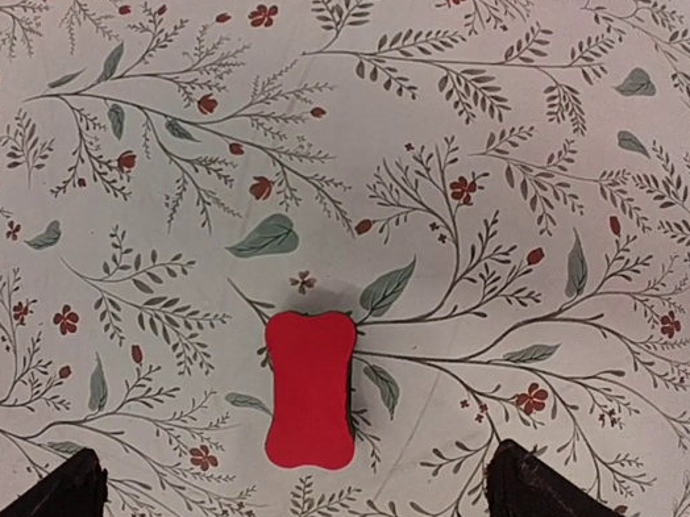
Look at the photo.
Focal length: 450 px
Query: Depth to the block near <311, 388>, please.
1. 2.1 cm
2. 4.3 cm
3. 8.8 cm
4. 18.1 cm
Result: 4
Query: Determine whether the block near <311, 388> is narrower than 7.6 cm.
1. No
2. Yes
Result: 2
